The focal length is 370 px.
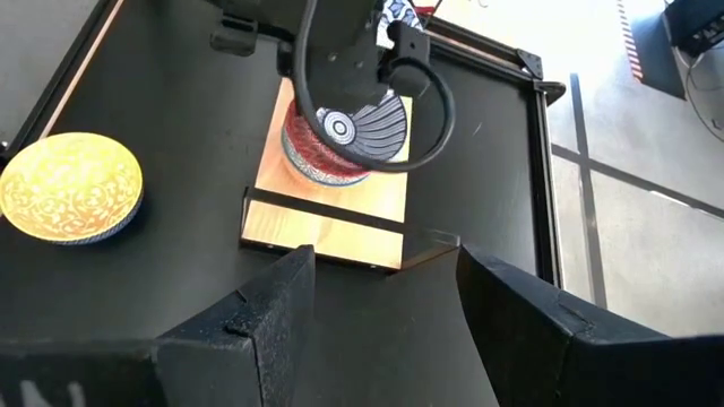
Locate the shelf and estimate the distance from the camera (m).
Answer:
(328, 231), 0.460 m

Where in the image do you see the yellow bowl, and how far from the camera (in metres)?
(69,185), 0.411 metres

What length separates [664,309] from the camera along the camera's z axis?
1.976 meters

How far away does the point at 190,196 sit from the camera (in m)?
0.467

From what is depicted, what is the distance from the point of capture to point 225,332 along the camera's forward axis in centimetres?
5.9

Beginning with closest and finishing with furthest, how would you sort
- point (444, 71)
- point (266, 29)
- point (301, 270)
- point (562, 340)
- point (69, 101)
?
point (562, 340), point (301, 270), point (266, 29), point (69, 101), point (444, 71)

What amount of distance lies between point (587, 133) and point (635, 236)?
2.263ft

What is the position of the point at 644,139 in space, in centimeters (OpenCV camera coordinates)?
(194.7, -43.4, 249.0)

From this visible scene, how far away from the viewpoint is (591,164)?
7.336ft

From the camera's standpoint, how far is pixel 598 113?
2448 millimetres

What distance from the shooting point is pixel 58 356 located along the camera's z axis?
3.4 centimetres

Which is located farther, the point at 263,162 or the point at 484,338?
the point at 263,162

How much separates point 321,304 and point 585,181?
86.71 inches

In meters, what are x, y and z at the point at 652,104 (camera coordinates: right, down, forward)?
(2.155, -0.725, 2.680)

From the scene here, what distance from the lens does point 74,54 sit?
487mm

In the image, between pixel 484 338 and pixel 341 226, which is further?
pixel 341 226

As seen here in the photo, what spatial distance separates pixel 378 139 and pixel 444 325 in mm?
275

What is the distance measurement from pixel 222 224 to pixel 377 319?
0.235 metres

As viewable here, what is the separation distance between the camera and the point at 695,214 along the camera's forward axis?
234.9 centimetres
